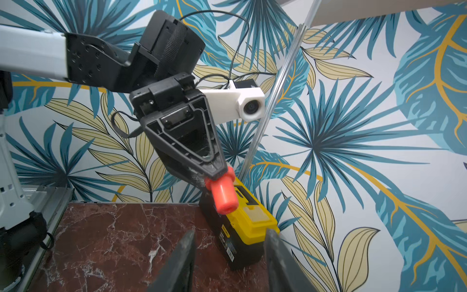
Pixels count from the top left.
Question: Where along the depth axis is the cap at column 226, row 202, counting from the camera?
Answer: 12.3cm or so.

Question: How far do the fingertips need to slide left or right to match up with the cap at column 226, row 202?
Answer: Best guess: 0.4cm to the left.

